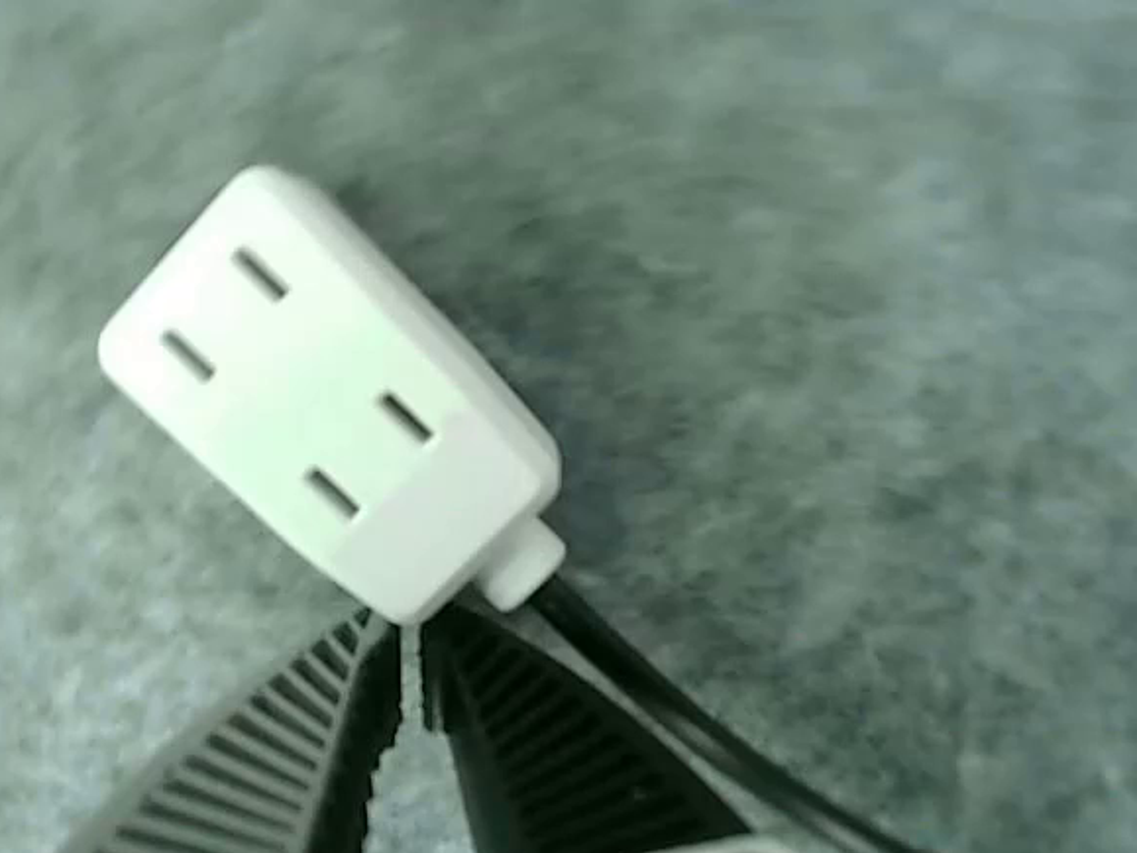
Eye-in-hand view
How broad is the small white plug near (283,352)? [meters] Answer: 0.030 meters
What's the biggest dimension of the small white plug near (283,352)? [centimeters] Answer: 5.4 centimeters
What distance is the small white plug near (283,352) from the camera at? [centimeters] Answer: 9.4 centimeters
